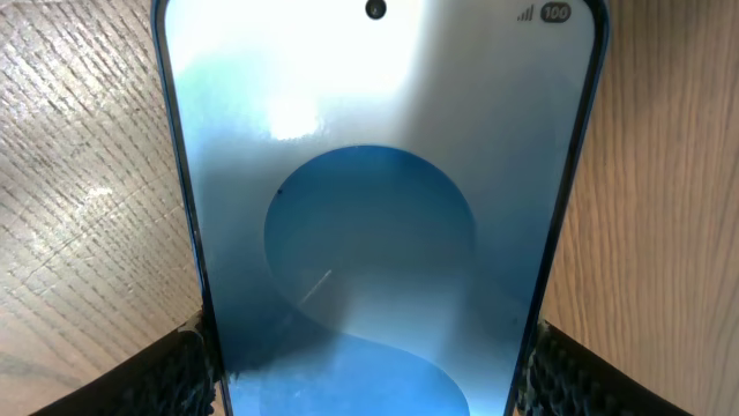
How far left or right, up or down, and forward or back must the fingertips move to reach the phone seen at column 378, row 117?
[A] right: 0.00 m, down: 0.06 m, back: 0.00 m
[B] right: 0.00 m, up: 0.06 m, back: 0.00 m
B
